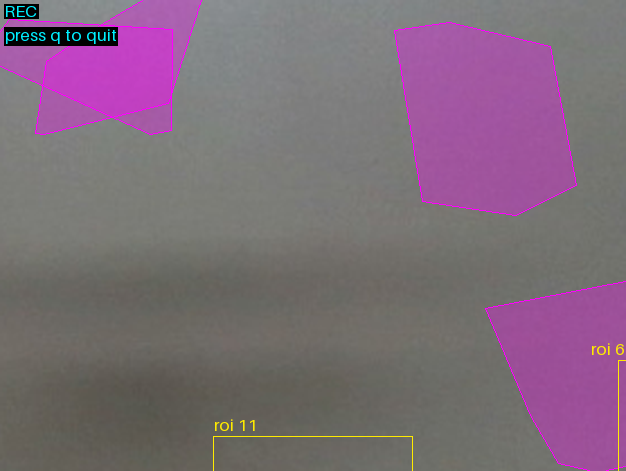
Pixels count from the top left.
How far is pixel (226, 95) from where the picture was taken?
0.530 m
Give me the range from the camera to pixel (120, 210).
0.533 m
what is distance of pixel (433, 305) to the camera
0.568 m
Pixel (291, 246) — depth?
0.551 m
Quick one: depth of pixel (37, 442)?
0.550 m
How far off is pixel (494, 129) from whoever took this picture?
0.555 m
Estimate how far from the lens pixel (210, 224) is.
0.542 m
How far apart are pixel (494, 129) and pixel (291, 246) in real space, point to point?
0.142 m
